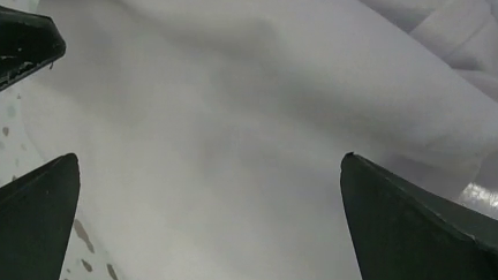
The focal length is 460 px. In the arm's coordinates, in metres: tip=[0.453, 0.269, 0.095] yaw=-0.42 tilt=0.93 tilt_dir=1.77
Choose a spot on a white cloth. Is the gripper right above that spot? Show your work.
White cloth: pixel (218, 81)
Going straight down, the gripper lands at: (289, 137)
Offset right in the picture: about -0.038 m
Offset up in the picture: about 0.021 m
Picture right, in the arm's axes = (cos(yaw), sin(yaw)) = (cos(-0.42), sin(-0.42)) = (0.913, -0.408)
Picture up, in the arm's axes = (-sin(yaw), cos(yaw)) = (0.408, 0.913)
Move = offset right * picture right + offset up * picture up = -0.038 * (0.913, -0.408) + 0.021 * (0.408, 0.913) = (-0.026, 0.035) m
Goal = tip + move = (0.453, 0.269) + (-0.026, 0.035) = (0.427, 0.304) m
Length of the move = sqrt((-0.026)^2 + 0.035^2) = 0.044 m
Lined up (within 0.02 m)? 0.044 >= 0.02, so no
